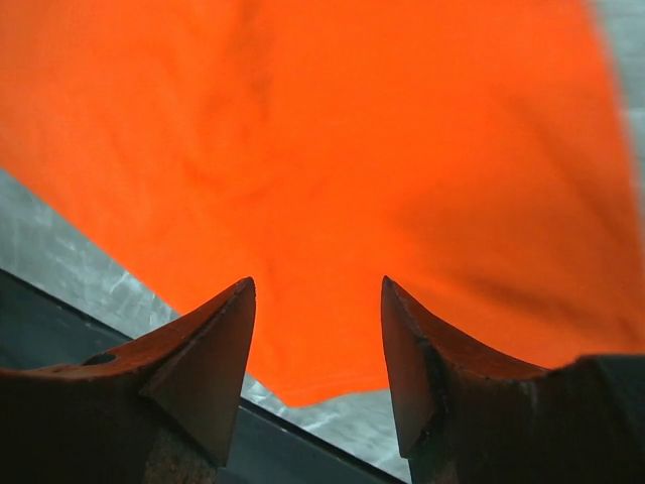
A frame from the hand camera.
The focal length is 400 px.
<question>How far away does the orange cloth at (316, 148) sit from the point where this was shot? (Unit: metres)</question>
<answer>0.218</answer>
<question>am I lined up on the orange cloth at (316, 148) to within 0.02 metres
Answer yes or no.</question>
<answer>Yes</answer>
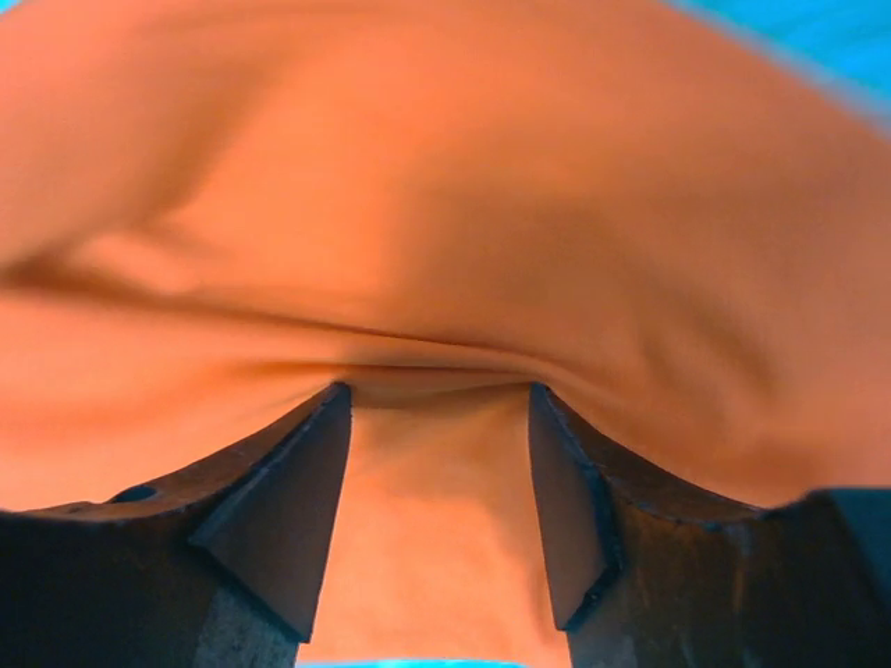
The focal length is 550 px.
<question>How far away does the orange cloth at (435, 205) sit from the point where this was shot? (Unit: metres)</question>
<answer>0.131</answer>
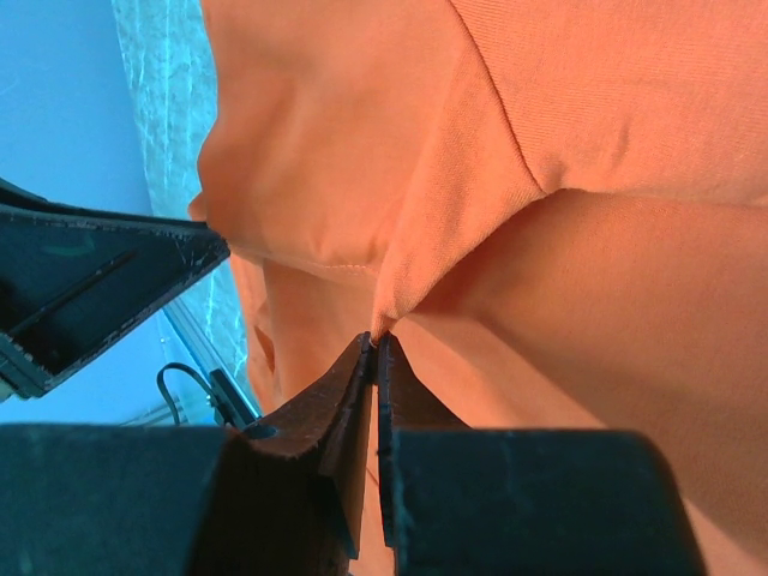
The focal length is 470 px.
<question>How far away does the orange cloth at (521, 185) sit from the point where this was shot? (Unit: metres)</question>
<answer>0.107</answer>
